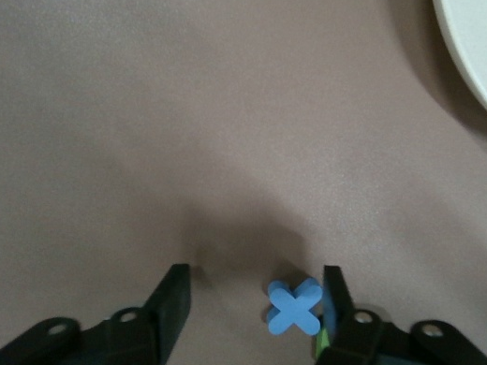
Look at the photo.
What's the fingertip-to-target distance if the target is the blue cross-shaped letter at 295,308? About 0.019 m.
